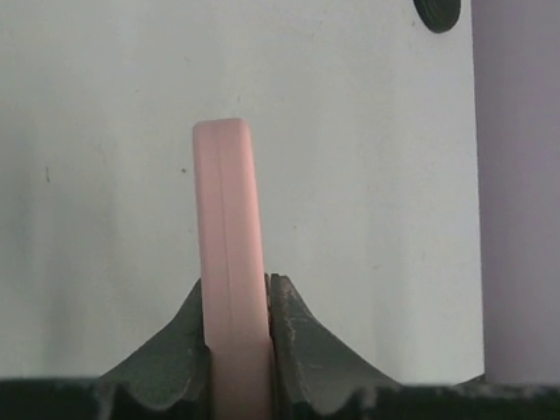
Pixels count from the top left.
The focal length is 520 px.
The depth of point column 407, row 367 minus the depth of point column 289, row 313 comes out to 49.1 centimeters.
The z-distance from the camera to point column 242, row 305 is 9.7 centimeters.
The vector from point column 241, row 351 to point column 211, row 49 has a length of 36.2 centimeters.
Measured from the camera, point column 211, row 49 is 41.7 centimeters away.
Going straight from point column 36, row 64 to point column 289, row 313 covers 27.8 centimeters.
